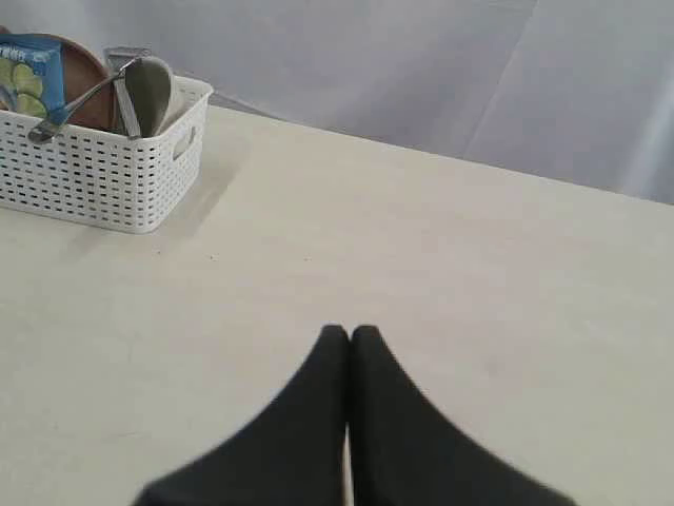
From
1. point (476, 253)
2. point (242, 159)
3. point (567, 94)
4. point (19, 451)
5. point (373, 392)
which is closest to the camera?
point (373, 392)

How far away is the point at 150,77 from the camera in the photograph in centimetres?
42.3

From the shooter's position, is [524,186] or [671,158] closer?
[524,186]

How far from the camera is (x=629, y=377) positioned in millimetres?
393

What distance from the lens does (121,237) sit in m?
0.428

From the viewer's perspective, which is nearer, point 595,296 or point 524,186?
point 595,296

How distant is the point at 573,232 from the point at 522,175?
0.124 meters

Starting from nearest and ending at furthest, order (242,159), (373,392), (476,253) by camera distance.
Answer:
1. (373,392)
2. (476,253)
3. (242,159)

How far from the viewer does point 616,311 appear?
1.508ft

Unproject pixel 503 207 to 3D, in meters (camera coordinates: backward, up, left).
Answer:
(-0.587, 0.029, -0.189)

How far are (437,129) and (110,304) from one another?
2.062 ft

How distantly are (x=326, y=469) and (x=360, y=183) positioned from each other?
1.706 ft

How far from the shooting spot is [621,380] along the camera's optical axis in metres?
0.390

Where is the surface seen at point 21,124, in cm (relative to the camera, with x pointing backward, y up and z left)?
(-38.4, 7.9, 23.0)

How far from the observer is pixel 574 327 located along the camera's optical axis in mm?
433

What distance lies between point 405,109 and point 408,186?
0.965 ft

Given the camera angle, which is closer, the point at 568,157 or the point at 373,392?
the point at 373,392

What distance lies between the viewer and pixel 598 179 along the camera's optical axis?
2.810 ft

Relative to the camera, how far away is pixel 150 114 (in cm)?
42.5

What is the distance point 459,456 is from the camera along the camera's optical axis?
6.7 cm

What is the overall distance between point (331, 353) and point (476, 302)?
14.12 inches

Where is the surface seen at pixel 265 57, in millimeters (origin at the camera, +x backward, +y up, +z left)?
(-815, 273, 109)

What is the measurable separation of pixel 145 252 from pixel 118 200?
48 mm
